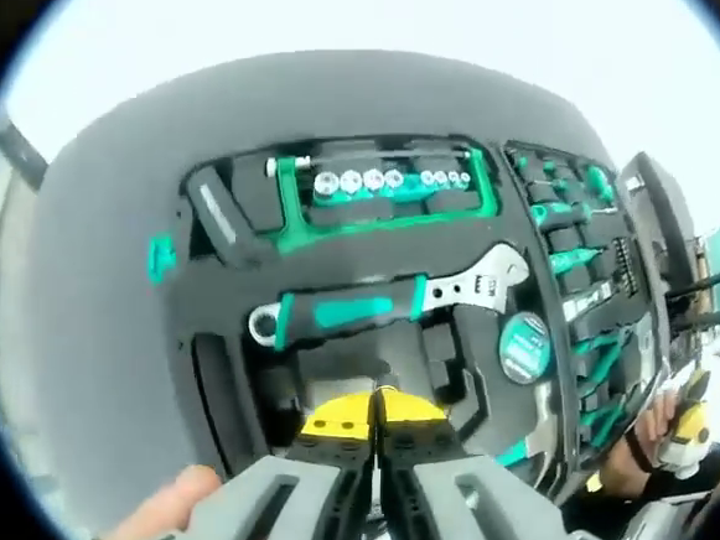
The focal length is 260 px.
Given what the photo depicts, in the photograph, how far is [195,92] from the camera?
0.476 ft

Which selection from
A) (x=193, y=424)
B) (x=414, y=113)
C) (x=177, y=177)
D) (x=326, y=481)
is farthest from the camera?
(x=414, y=113)

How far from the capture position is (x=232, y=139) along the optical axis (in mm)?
124

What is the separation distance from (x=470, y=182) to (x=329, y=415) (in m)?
0.139

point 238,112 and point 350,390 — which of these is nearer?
point 350,390

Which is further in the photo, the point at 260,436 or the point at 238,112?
the point at 238,112

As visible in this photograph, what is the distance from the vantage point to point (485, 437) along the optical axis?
0.310 feet

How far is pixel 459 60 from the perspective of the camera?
237 mm

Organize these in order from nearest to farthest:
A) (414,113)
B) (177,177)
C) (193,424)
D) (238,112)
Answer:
1. (193,424)
2. (177,177)
3. (238,112)
4. (414,113)

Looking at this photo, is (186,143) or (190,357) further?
(186,143)

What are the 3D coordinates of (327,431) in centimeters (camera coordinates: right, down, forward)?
(-1.1, 5.2, 7.3)

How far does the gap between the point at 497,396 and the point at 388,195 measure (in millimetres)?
112

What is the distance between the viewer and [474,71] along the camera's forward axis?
22.8 centimetres

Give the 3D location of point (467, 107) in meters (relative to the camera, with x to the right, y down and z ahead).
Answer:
(0.089, -0.140, 0.178)

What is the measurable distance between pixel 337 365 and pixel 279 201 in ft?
0.251

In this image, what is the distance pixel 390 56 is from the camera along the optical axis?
207mm

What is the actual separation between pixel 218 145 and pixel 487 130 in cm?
18.7

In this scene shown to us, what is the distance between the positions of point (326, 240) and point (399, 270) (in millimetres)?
34

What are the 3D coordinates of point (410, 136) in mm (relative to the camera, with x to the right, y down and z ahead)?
(29, -81, 142)

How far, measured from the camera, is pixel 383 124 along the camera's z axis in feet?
0.473

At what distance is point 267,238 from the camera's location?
10.9 centimetres

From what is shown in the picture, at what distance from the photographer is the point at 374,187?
0.404 feet

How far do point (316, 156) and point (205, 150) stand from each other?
0.220 feet
